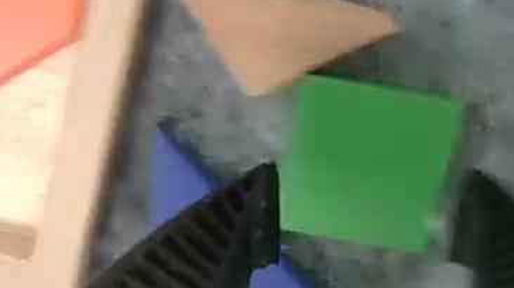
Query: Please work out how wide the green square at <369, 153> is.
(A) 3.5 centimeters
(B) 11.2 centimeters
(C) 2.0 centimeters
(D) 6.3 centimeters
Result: (A) 3.5 centimeters
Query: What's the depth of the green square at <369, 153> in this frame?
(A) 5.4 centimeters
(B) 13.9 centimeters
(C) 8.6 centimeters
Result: (B) 13.9 centimeters
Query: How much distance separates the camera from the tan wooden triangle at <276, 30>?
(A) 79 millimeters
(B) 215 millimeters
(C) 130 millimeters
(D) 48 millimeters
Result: (C) 130 millimeters
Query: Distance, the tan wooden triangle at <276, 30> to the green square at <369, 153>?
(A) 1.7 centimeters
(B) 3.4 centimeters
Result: (B) 3.4 centimeters
